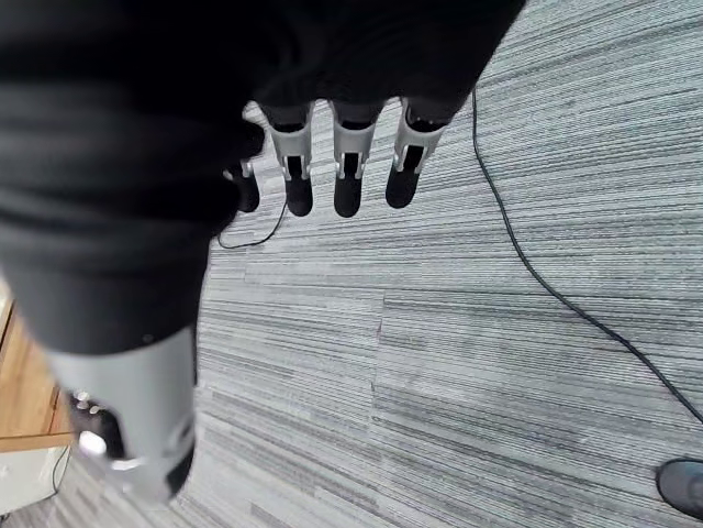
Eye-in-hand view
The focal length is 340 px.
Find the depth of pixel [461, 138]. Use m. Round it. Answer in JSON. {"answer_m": 0.64}
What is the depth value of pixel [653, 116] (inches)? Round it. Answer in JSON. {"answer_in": 19}
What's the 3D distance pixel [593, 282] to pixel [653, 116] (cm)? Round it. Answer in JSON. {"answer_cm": 25}
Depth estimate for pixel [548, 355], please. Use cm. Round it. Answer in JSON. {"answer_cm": 49}
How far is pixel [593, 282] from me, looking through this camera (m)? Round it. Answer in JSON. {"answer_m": 0.48}
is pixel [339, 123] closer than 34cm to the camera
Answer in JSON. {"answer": true}
